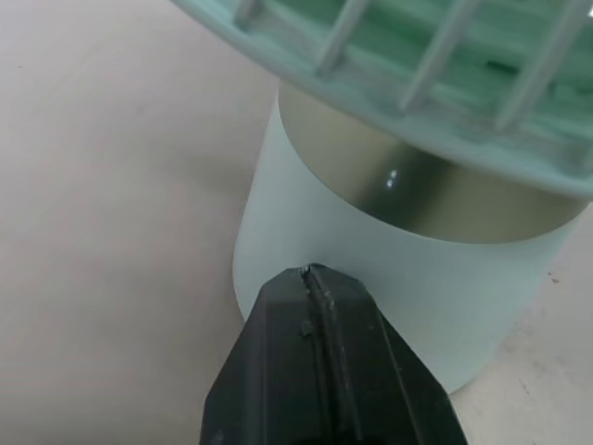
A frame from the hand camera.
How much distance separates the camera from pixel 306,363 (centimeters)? Maybe 6.6 cm.
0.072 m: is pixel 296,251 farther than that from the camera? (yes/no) Yes
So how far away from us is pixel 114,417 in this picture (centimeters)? About 10.3 cm from the camera.
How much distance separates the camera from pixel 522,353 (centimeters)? 13.4 cm or so.
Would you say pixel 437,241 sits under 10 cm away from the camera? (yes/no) Yes
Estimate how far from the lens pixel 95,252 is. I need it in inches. Estimated at 5.2 in.
